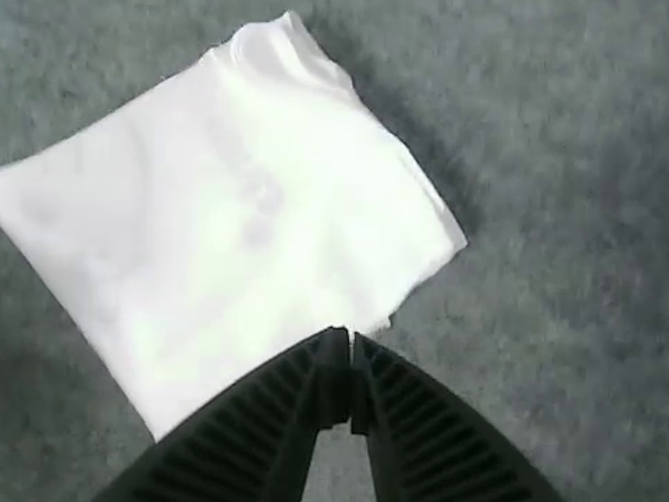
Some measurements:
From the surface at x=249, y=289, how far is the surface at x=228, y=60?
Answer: About 106 mm.
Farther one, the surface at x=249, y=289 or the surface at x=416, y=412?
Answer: The surface at x=249, y=289.
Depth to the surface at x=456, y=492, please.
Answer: About 88 mm.
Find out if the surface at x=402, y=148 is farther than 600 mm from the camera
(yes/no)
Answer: No.
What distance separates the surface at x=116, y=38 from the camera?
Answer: About 303 mm.
